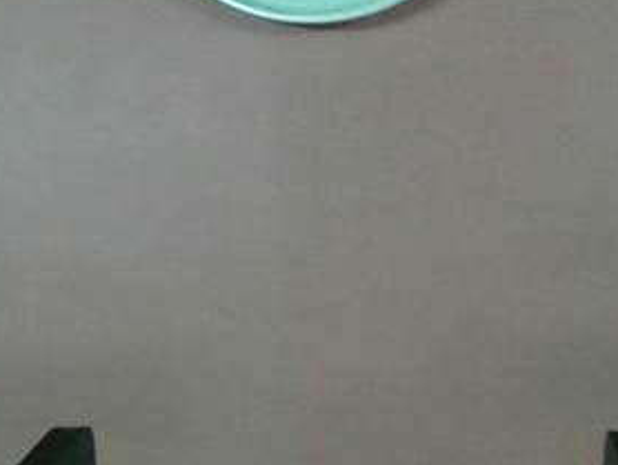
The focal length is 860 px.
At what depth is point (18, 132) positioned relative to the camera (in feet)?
1.611

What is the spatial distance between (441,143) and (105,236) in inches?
7.51

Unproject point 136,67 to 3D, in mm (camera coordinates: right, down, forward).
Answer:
(-93, -91, 478)

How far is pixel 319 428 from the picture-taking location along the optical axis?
48.0 cm

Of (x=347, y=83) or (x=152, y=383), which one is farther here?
(x=152, y=383)

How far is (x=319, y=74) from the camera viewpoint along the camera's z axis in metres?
0.462

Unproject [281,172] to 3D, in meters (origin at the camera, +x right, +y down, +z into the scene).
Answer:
(-0.014, -0.033, 0.471)

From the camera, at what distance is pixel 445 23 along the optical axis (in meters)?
0.449

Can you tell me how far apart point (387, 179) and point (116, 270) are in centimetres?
15.7

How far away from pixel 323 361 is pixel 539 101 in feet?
0.597

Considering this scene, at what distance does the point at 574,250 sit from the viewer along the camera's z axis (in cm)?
45.0

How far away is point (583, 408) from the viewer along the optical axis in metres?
0.457

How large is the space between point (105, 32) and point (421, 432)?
0.910ft

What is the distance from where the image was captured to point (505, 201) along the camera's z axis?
45.3cm

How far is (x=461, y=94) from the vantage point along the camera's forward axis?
0.452m

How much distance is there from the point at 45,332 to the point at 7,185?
0.274 feet

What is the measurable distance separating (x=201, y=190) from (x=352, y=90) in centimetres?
9.9

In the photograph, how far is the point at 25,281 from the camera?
49.8cm

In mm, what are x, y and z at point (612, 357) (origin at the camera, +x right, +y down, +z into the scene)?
(162, 67, 452)

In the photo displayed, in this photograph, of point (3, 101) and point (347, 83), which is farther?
point (3, 101)

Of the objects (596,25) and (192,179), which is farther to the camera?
(192,179)
